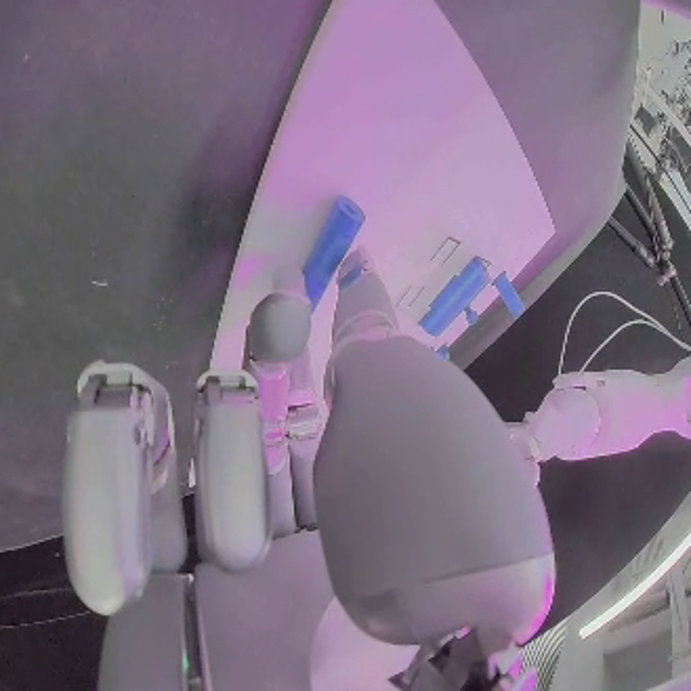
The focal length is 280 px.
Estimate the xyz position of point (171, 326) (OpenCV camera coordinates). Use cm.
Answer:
(-8.3, -0.8, 12.1)

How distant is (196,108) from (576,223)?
1.716ft

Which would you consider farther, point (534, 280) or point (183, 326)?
point (534, 280)

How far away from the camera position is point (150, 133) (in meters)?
0.062

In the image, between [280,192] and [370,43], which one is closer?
[370,43]

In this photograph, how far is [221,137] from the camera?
76 mm

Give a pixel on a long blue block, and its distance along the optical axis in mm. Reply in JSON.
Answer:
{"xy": [456, 292], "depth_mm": 201}

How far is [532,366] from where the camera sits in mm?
690

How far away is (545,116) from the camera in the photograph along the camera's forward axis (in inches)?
5.54

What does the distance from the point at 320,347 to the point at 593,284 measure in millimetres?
774

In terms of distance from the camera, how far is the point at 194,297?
0.384 ft

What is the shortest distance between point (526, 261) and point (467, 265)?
0.680 ft

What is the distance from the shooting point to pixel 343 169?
0.106 metres

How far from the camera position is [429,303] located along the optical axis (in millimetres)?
214

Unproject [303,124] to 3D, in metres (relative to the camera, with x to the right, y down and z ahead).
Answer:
(-0.014, -0.060, 0.085)

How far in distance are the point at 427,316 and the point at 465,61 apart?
0.151 meters

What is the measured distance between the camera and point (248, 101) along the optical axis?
72 mm

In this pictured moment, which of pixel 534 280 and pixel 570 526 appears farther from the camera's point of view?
pixel 570 526
